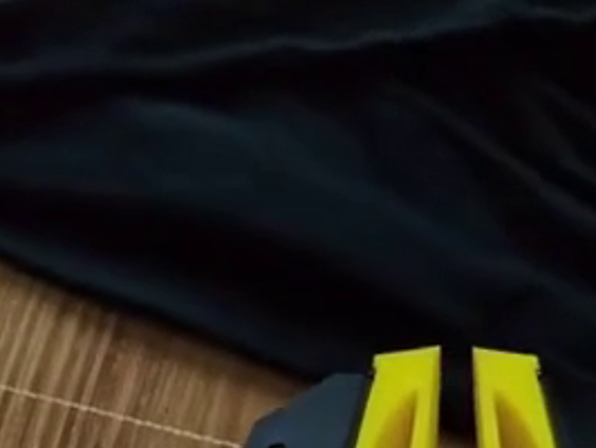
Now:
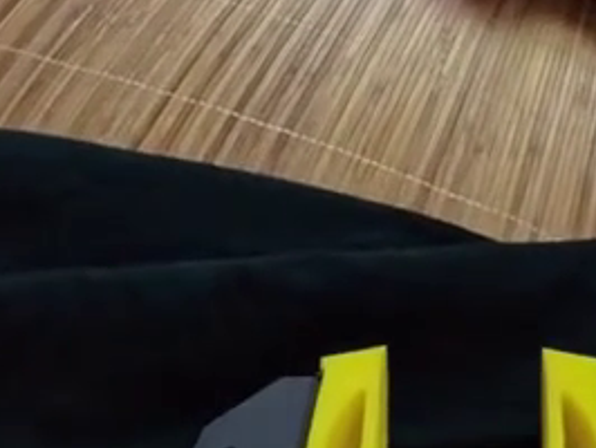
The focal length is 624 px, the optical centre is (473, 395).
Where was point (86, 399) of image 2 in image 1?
[200, 76]
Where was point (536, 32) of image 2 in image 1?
out of view
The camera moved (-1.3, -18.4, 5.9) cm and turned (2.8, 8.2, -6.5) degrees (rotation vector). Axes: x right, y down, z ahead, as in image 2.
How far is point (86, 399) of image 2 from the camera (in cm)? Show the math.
Same point in image 1: (200, 76)
Lens distortion: too large to triangulate
Depth by eye ≈ 23.3 cm
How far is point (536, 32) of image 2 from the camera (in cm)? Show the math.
Same point in image 1: out of view, so can't triangulate
Depth by eye ≈ 40.5 cm
